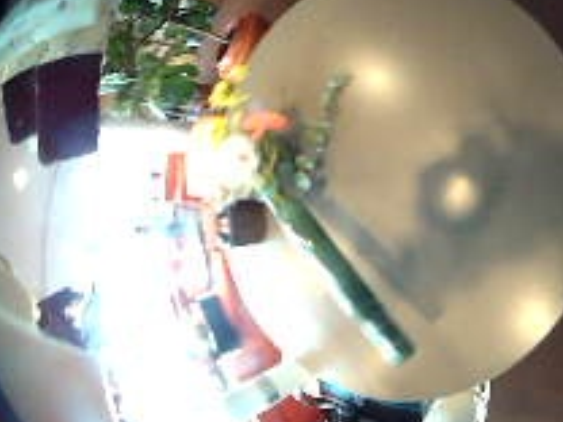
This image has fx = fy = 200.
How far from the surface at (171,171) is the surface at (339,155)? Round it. Approx. 367 cm.
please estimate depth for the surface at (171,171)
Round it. Approx. 332 cm.
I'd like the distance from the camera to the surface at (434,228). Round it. Approx. 19 cm.
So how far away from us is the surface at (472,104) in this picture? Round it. Approx. 14 cm.
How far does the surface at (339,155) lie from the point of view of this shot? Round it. Approx. 30 cm.
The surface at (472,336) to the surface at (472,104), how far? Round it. Approx. 28 cm.
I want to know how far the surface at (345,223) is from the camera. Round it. Approx. 30 cm.
